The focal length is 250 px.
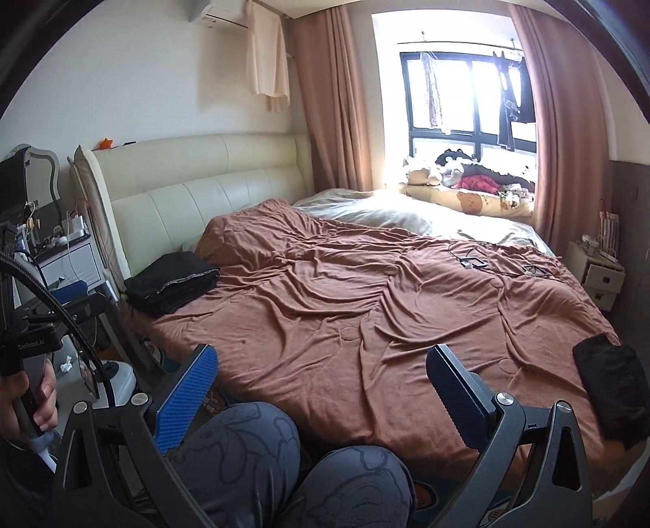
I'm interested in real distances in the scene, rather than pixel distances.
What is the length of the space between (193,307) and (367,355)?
45.0 cm

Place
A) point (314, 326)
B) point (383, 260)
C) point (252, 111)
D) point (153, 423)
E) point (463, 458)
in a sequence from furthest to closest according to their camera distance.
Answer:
point (252, 111)
point (383, 260)
point (314, 326)
point (463, 458)
point (153, 423)

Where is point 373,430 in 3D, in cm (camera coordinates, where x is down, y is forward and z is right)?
(20.4, 31.5, 6.8)

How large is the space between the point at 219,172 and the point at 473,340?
4.417 ft

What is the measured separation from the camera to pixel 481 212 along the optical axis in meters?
1.31

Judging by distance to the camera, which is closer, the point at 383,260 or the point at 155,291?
the point at 155,291

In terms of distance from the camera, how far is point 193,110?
3.254 ft

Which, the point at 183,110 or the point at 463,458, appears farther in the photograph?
the point at 183,110

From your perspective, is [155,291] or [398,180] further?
[398,180]

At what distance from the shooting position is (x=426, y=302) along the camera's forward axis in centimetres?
58.9

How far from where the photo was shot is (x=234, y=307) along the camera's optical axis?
0.60m

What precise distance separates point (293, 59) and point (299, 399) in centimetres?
222.9

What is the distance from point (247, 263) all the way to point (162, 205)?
0.54 meters

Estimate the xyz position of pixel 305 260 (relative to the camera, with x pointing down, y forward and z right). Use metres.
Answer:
(-0.069, 0.834, -0.060)

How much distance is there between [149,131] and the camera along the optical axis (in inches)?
32.65

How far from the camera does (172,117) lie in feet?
2.97

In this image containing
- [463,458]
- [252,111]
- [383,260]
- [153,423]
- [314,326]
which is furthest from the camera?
[252,111]

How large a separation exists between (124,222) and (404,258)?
1.03m

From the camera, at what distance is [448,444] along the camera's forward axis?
0.27m

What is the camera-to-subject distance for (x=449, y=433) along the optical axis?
0.28 m

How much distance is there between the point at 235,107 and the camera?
1.20 m

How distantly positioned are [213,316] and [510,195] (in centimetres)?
160.1

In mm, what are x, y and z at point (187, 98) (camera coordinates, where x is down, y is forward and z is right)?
(-935, 935, -695)
